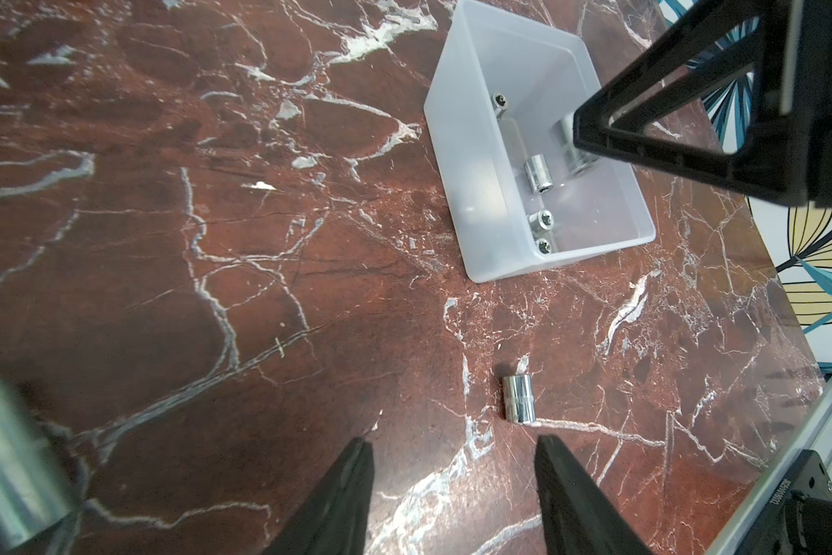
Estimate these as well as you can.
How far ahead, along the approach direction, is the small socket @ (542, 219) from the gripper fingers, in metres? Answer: 0.170
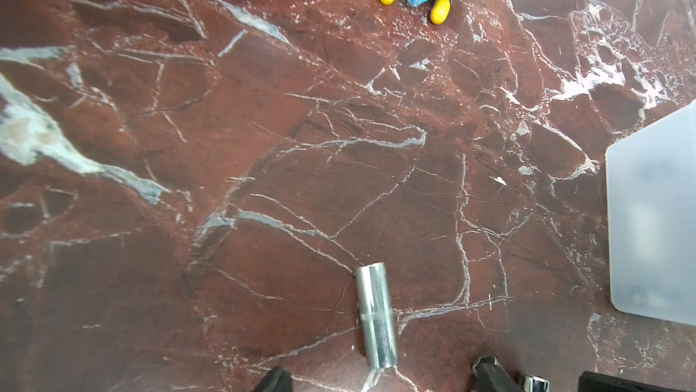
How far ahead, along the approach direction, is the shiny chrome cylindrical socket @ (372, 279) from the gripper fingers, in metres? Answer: 0.058
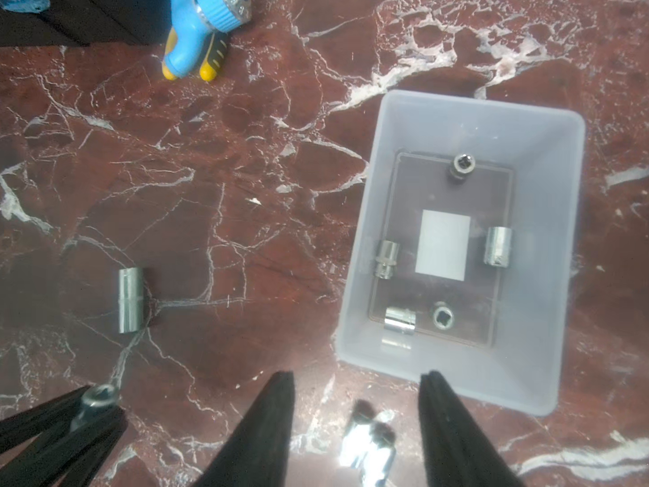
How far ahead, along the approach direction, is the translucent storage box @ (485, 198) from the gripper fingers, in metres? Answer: 0.149
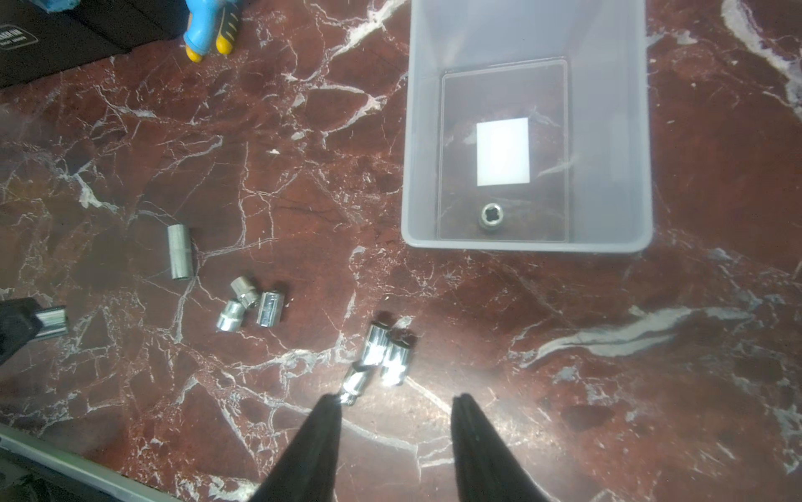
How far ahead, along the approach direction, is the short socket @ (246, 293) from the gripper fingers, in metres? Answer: 0.134
